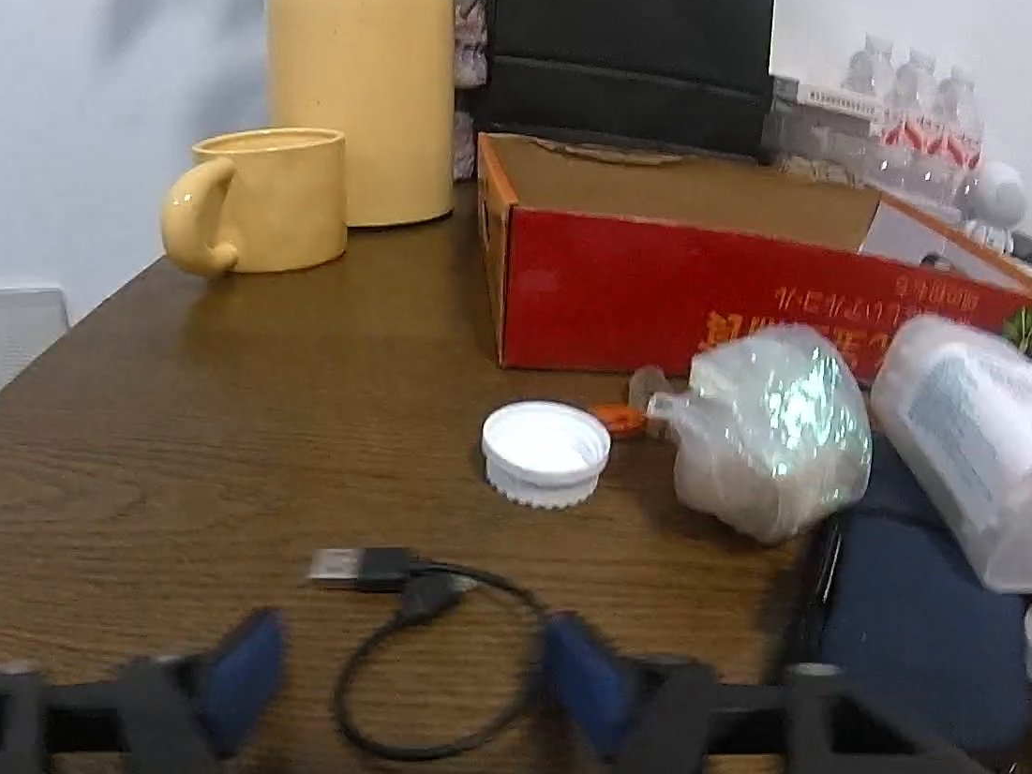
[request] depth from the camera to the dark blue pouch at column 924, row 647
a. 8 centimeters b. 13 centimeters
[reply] b
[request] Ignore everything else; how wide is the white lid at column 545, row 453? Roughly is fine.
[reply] 4 centimeters
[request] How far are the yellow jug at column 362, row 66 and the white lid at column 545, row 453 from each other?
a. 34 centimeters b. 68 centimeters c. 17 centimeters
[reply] a
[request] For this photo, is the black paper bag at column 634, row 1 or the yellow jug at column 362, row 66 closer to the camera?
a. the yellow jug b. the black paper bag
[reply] a
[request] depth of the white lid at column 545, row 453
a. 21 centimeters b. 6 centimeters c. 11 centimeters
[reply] a
